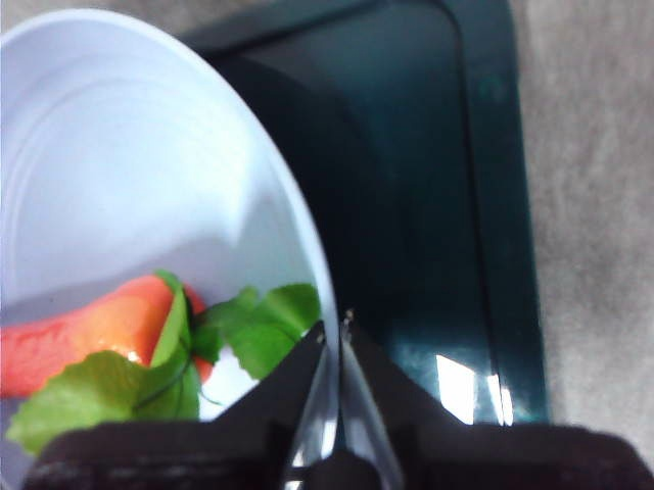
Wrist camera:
**Find the depth of the spot at [359, 385].**
Approx. 0.096 meters.

**Measure the straight-line distance from the plate at [123, 152] to the carrot at [92, 337].**
Approx. 0.066 meters.

**Is the spot at [480, 244] nearer the camera than the spot at [198, 237], or is it the reverse?**
The spot at [480, 244].

**Tell me how much more distant the spot at [494, 356] is than the spot at [138, 441].**
Approx. 0.079 meters.

**Give the depth of the spot at [240, 224] relative to the camera.**
Approx. 0.154 meters.

**How far back from the lens is the plate at [123, 152]?**
Approx. 0.168 meters.

**Depth to the carrot at [92, 337], please.**
Approx. 0.147 meters.

